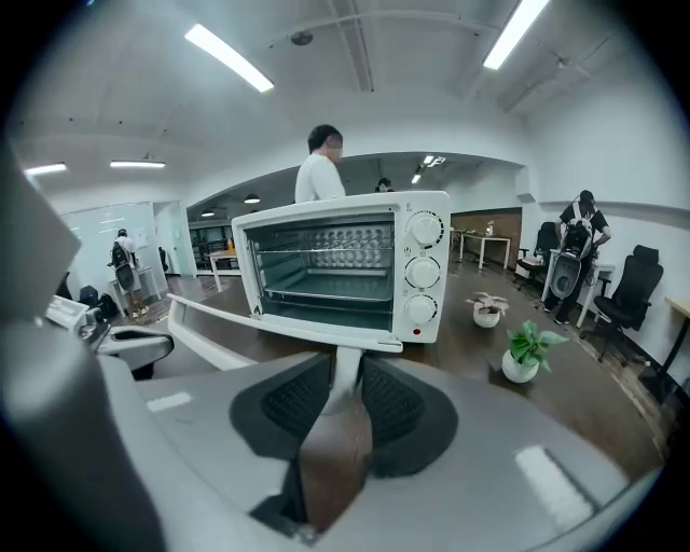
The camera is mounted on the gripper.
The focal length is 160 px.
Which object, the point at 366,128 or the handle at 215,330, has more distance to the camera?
the point at 366,128
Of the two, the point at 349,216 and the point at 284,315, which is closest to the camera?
the point at 349,216
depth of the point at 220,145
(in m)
2.48m
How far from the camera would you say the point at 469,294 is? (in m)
0.46m
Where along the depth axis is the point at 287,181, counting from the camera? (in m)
4.04m
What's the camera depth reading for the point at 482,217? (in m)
3.47m
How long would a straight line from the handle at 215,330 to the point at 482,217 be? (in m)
5.27m
